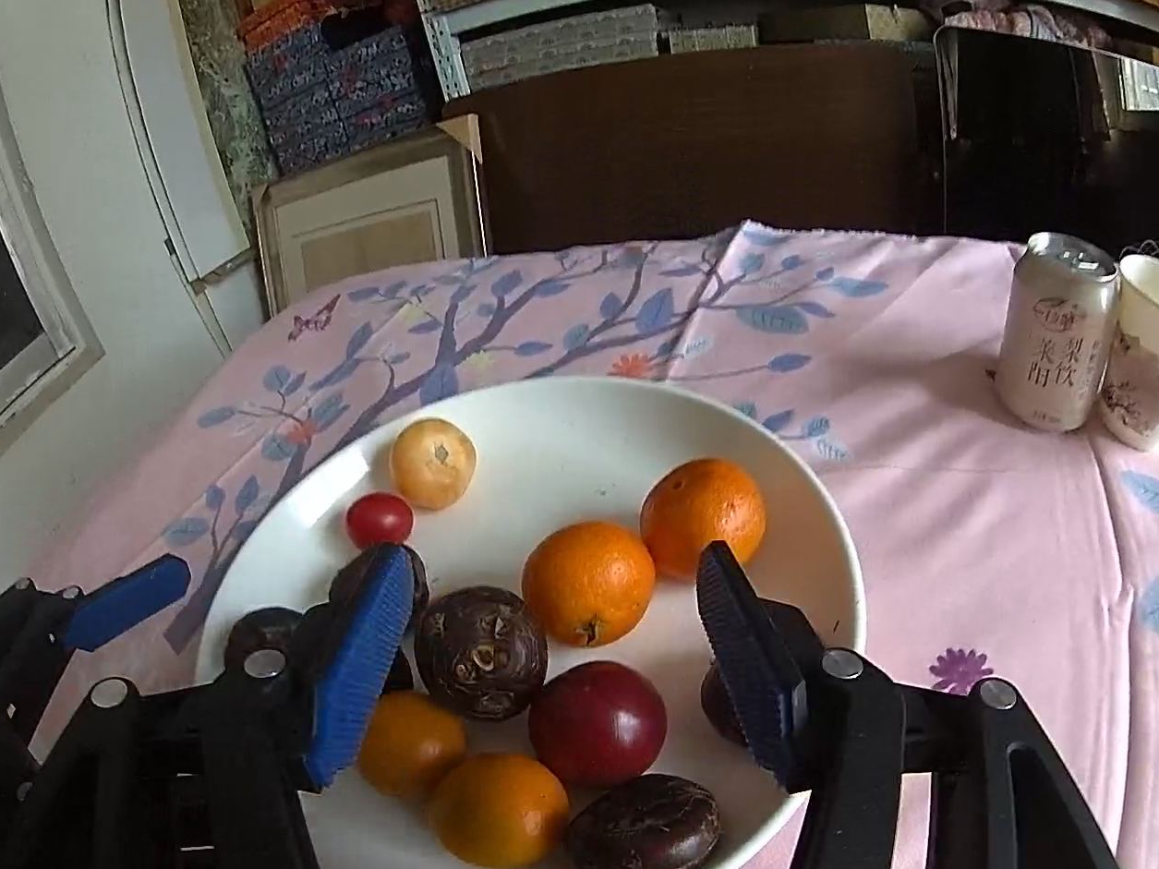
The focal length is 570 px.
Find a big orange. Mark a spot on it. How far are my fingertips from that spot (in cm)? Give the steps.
Where the fingertips would meet: at (562, 564), depth: about 12.9 cm
Big orange: at (591, 576), depth: about 17.4 cm
Ahead = object depth - fingertip depth = 17.4 - 12.9 = 4.5 cm
Right of the fingertips: about 1.0 cm
Down from the fingertips: about 1.7 cm
Distance = sqrt(ahead^2 + right^2 + down^2) = sqrt(4.5^2 + 1.0^2 + 1.7^2) = 4.9 cm
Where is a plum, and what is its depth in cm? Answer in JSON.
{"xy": [597, 726], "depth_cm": 13.6}
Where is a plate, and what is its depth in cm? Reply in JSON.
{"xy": [565, 451], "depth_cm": 27.9}
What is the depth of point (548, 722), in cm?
14.2
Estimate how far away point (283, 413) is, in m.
0.401
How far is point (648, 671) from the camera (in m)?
0.183
